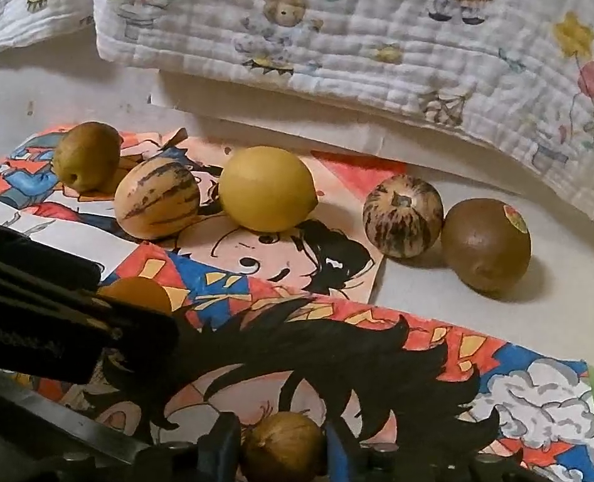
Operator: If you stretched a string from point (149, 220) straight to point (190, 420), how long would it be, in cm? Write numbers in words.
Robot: Thirteen centimetres.
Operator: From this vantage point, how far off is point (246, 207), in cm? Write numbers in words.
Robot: Twenty-eight centimetres.
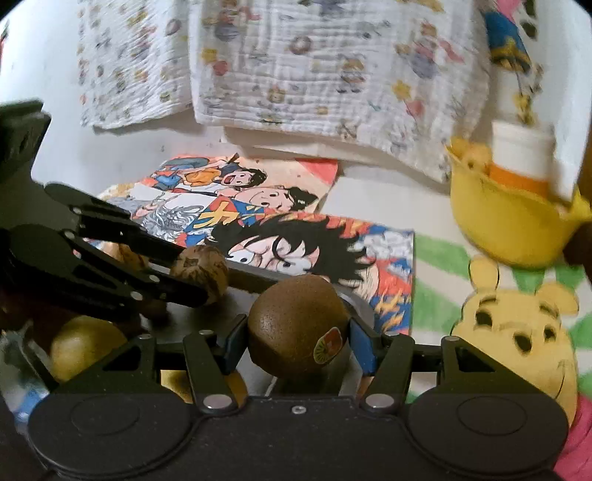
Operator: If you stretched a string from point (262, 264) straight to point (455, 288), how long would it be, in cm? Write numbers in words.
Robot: Nineteen centimetres.
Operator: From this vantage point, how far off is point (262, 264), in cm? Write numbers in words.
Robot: Twenty-seven centimetres.
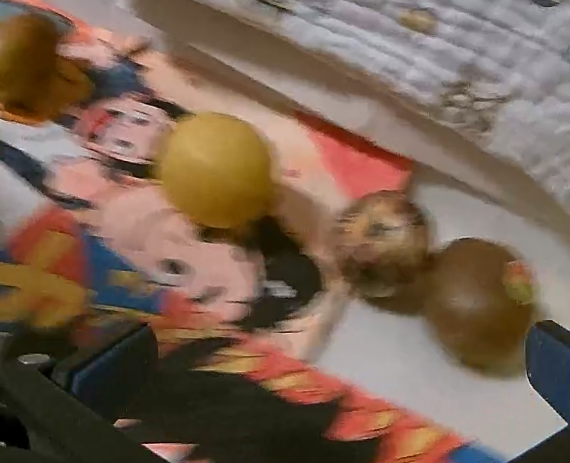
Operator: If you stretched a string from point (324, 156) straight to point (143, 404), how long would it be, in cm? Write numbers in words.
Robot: Nineteen centimetres.
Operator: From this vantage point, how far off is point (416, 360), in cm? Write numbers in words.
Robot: Twenty-five centimetres.
